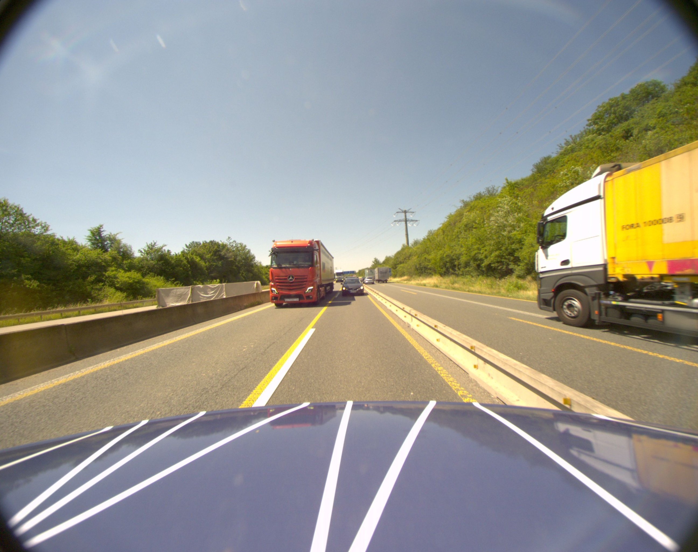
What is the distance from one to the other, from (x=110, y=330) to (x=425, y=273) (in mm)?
41033

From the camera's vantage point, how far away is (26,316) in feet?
59.4

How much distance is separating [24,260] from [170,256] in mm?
19111

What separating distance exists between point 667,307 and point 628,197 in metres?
2.28

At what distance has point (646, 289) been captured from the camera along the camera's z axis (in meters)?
4.80

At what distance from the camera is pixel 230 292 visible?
83.0ft

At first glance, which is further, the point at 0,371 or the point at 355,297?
the point at 355,297

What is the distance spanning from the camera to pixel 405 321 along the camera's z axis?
784 cm

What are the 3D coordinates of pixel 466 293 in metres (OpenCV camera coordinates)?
(9.30, 1.14, 19.61)

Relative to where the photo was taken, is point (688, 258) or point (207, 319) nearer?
point (688, 258)

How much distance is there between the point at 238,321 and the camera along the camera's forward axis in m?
10.0

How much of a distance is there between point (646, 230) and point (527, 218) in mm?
16782

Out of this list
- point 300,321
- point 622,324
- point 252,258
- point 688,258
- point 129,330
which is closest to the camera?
point 688,258

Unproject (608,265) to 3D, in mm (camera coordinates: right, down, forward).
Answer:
(5764, -289, 5465)

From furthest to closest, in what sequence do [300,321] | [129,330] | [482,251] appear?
[482,251]
[300,321]
[129,330]

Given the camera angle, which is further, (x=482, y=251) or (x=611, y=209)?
(x=482, y=251)

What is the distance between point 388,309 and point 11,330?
23.5 meters

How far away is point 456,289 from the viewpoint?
22.6 metres

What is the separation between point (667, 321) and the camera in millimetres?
4406

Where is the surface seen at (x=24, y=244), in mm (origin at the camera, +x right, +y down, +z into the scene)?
(-33480, -3533, 25222)

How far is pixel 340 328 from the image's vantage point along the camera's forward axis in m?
7.91

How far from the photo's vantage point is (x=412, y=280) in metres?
46.4

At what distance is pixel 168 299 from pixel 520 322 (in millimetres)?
29979
